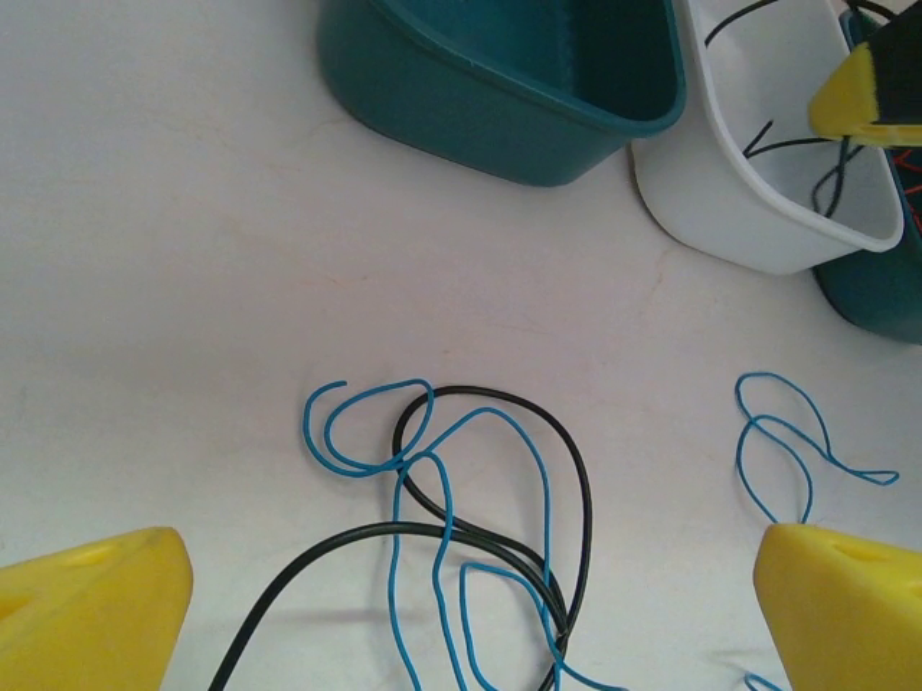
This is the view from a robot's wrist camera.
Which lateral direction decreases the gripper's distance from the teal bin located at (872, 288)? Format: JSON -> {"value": "right"}
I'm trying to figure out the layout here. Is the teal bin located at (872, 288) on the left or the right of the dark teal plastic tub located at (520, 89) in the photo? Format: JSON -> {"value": "right"}
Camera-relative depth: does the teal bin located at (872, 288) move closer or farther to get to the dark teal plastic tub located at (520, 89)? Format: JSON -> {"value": "closer"}
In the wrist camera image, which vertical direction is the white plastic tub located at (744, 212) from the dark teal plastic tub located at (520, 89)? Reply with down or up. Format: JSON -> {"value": "down"}
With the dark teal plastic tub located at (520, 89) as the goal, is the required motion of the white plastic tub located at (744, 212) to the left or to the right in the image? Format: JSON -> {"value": "left"}
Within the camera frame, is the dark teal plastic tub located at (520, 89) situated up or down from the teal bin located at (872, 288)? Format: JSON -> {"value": "up"}
